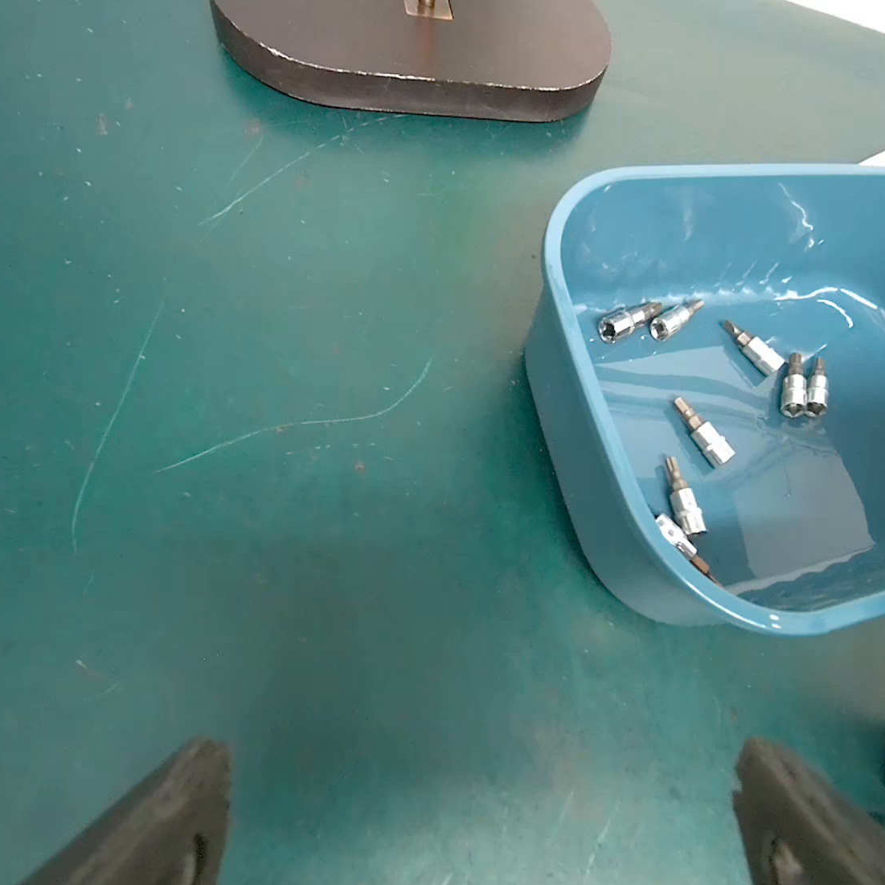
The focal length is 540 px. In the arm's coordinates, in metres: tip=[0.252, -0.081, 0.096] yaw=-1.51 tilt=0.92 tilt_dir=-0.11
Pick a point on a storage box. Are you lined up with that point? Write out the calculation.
Storage box: at (557, 249)
Going straight down, the gripper lands at: (426, 759)
Gap right in the image ≈ 0.029 m
Gap up in the image ≈ 0.143 m
Image right, in the arm's axes = (cos(yaw), sin(yaw)) = (cos(-1.51), sin(-1.51)) = (0.061, -0.998)
Image up, in the arm's axes = (-sin(yaw), cos(yaw)) = (0.998, 0.061)
Move = gap right × image right + gap up × image up = 0.029 × (0.061, -0.998) + 0.143 × (0.998, 0.061) = (0.144, -0.020) m
New position = tip + move = (0.252, -0.081) + (0.144, -0.020) = (0.396, -0.101) m
Distance to move = √(0.144² + (-0.020)²) = 0.145 m
Lined up (within 0.02 m)? 0.145 ≥ 0.02, so no
